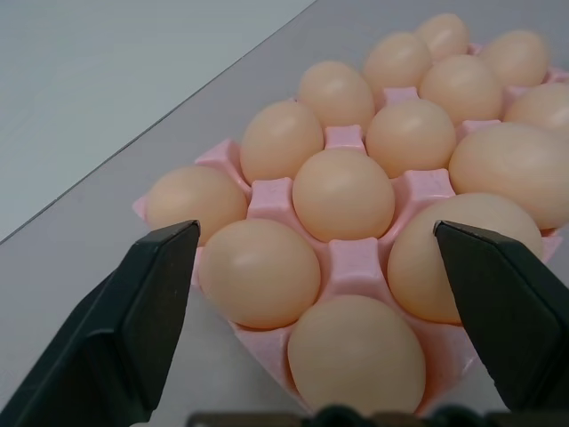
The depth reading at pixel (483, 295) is 78 millimeters.
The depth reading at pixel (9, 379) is 137 millimeters.
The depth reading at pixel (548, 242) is 122 millimeters.
